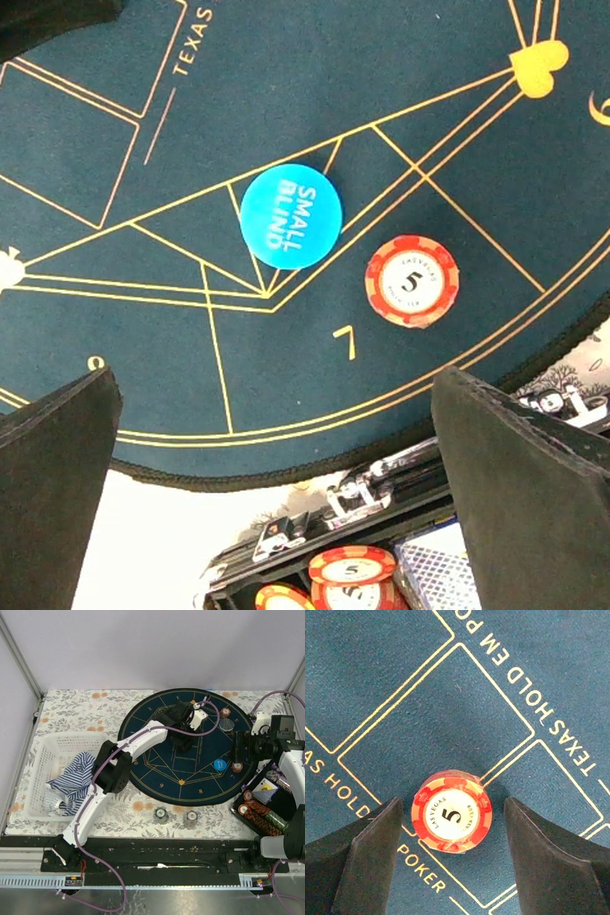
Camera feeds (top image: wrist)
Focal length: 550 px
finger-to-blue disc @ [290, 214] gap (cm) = 13.1
